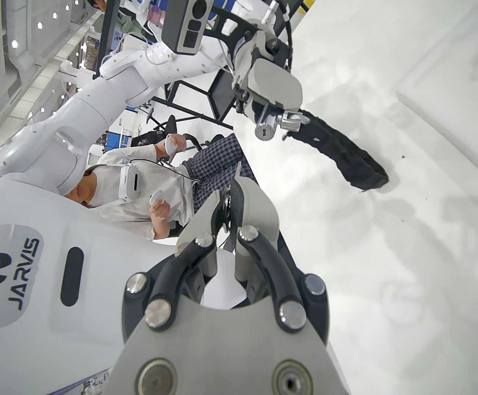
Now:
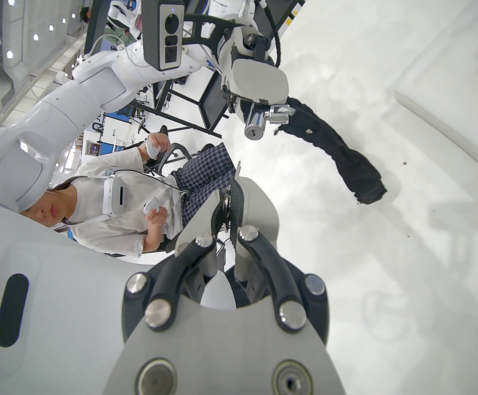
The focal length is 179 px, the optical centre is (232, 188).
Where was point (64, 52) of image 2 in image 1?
[68, 40]
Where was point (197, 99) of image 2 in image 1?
[206, 89]
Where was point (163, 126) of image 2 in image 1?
[171, 116]
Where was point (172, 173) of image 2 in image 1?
[183, 163]
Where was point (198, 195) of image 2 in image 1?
[209, 184]
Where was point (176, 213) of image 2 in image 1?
[188, 201]
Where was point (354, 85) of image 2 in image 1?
[361, 83]
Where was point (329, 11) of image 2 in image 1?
[340, 10]
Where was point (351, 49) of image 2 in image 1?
[360, 49]
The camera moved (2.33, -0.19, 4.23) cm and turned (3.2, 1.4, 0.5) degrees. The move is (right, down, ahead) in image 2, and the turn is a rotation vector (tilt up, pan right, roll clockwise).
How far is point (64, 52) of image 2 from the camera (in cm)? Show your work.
Match in image 1: (68, 40)
Lens distortion: too large to triangulate
Estimated depth ≈ 419.9 cm
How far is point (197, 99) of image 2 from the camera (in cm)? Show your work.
Match in image 1: (206, 89)
Lens distortion: small
Corrected for the turn = (206, 89) rotated by (-3.2, -1.4, -0.5) degrees = (202, 102)
Shift in x = 202 - 197 = 5 px, too small to triangulate
Estimated depth ≈ 229.0 cm
